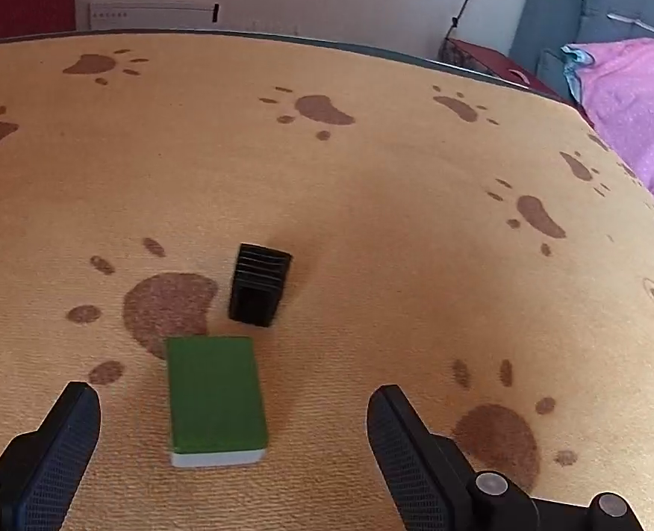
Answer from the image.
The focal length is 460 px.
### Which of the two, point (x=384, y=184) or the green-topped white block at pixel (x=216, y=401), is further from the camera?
point (x=384, y=184)

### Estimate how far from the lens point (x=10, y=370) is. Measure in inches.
~5.1 inches

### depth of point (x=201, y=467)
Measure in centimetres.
~13.1 centimetres

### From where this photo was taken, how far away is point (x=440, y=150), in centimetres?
~31.2 centimetres

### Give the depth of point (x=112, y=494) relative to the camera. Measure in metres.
~0.117 metres

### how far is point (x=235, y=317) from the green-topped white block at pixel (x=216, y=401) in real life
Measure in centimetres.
~4.6 centimetres

